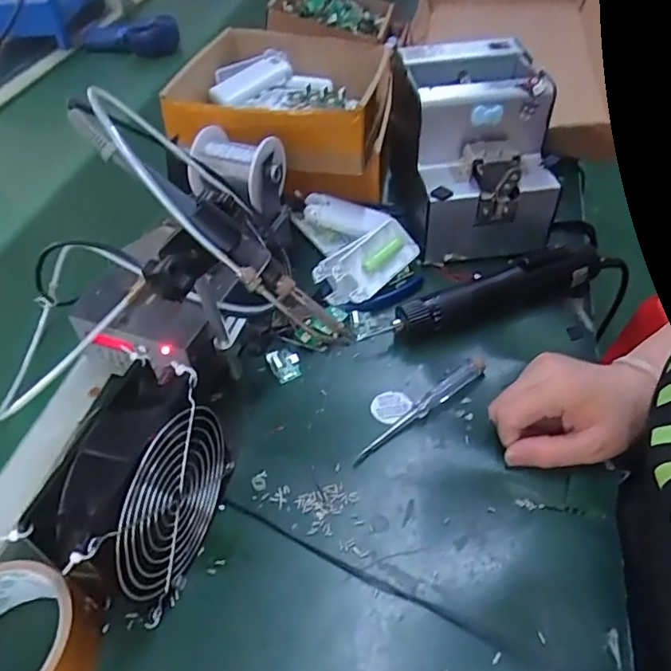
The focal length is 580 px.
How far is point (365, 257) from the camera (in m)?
0.54
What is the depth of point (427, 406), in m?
0.45
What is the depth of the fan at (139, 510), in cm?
35.7
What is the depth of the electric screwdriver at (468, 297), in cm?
52.8
